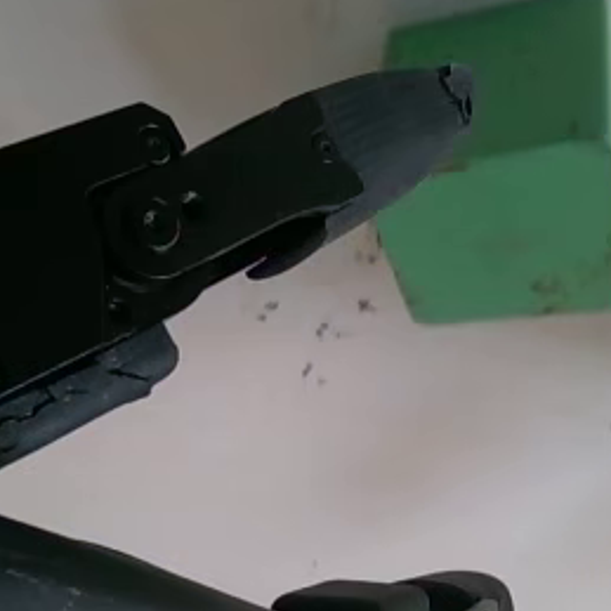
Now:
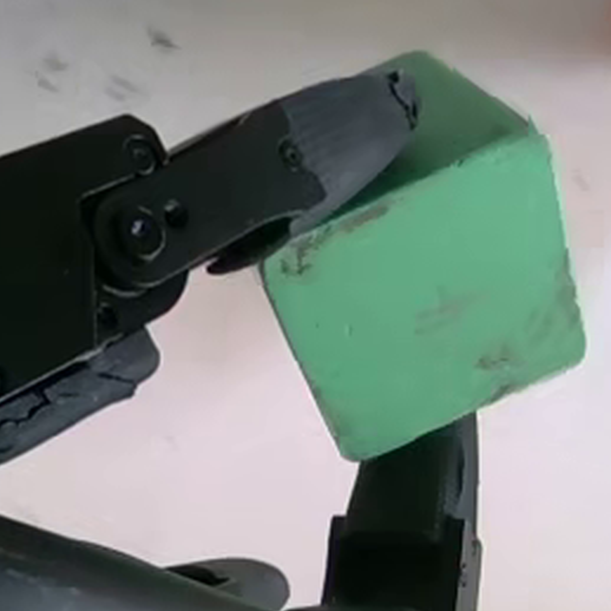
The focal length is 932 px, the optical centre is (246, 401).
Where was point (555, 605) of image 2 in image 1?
out of view
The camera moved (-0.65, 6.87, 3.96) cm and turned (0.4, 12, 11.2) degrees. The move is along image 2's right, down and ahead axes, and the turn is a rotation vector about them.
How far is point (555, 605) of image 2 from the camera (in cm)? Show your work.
Match in image 1: out of view, so can't triangulate
Estimated depth: about 59.5 cm
